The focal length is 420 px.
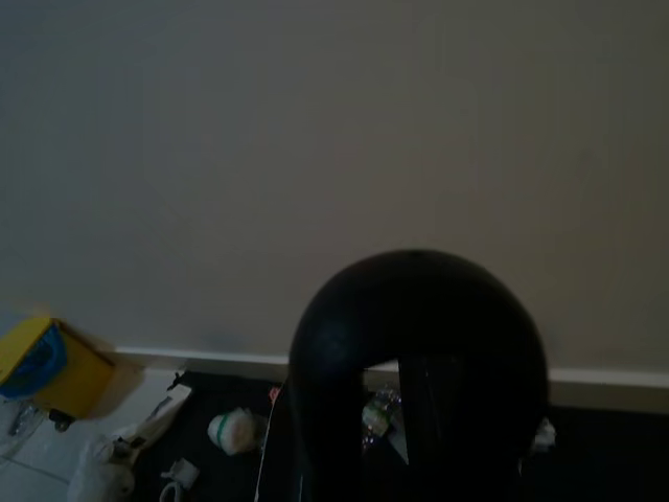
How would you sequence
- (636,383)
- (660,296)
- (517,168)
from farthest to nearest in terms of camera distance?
(636,383) > (660,296) > (517,168)

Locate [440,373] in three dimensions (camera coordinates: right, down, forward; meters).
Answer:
(0.019, 0.022, 0.074)

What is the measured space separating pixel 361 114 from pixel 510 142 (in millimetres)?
118

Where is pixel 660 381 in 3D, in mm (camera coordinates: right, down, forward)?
(351, 140, 445)

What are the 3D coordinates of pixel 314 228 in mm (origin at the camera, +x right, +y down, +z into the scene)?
(-18, -22, 454)

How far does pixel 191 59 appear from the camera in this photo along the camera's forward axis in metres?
0.350

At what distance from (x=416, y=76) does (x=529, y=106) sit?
0.082 metres

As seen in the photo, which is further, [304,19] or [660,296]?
[660,296]

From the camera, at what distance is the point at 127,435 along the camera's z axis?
779mm

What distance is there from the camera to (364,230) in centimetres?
43.2

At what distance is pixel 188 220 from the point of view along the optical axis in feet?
1.676

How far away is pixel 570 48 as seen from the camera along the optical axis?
0.864ft

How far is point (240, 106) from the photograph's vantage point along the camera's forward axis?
14.53 inches

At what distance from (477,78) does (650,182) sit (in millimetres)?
153

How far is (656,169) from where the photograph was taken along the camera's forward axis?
302mm

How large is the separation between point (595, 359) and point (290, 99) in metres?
0.423

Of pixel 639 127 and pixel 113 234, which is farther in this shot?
pixel 113 234

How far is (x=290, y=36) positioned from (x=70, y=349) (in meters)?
0.926

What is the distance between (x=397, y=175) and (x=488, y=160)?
0.077 meters

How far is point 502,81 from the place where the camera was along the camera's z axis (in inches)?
11.37

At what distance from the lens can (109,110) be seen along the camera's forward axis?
1.379 ft

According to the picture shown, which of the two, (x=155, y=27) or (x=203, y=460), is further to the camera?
(x=203, y=460)

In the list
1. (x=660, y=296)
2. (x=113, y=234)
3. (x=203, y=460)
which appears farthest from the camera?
(x=203, y=460)
